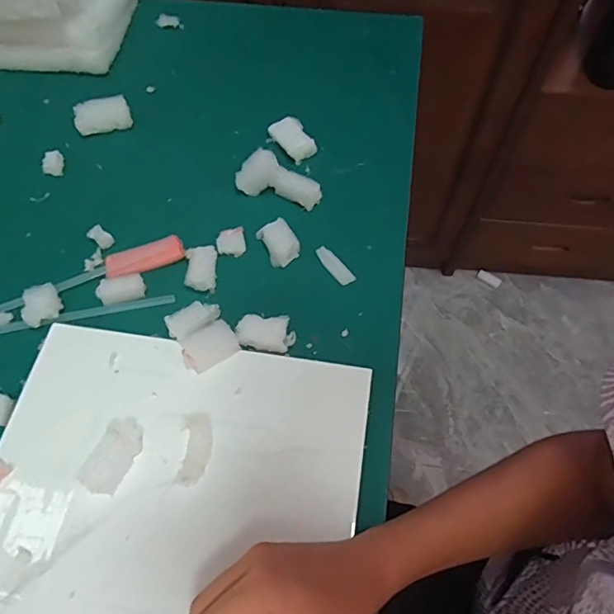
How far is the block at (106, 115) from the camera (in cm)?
58.2
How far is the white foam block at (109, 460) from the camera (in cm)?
39.6
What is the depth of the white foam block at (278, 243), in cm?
49.5
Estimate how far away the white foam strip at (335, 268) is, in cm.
49.1
